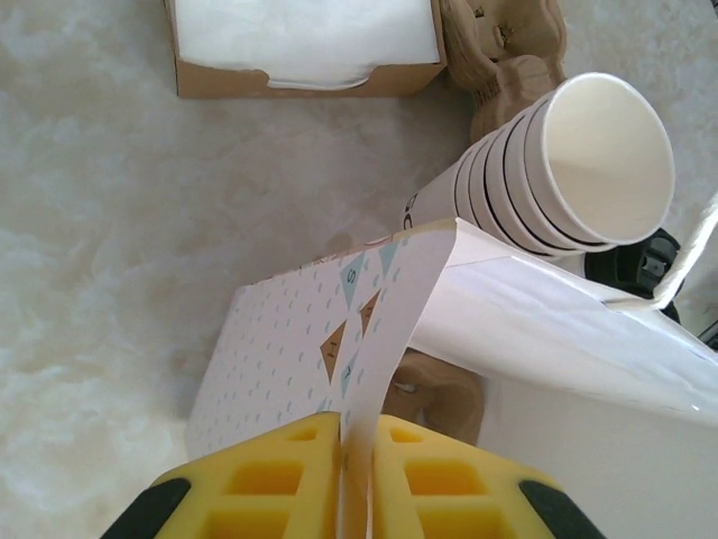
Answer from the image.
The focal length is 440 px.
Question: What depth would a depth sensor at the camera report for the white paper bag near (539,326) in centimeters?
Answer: 16.1

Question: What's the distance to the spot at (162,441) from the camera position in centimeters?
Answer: 32.0

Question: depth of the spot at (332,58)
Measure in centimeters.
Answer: 33.4

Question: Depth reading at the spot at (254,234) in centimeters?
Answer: 35.0

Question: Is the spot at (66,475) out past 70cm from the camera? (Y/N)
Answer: N.

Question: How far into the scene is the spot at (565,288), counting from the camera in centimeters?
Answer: 11.9

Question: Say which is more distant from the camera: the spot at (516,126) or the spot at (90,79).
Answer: spot at (90,79)

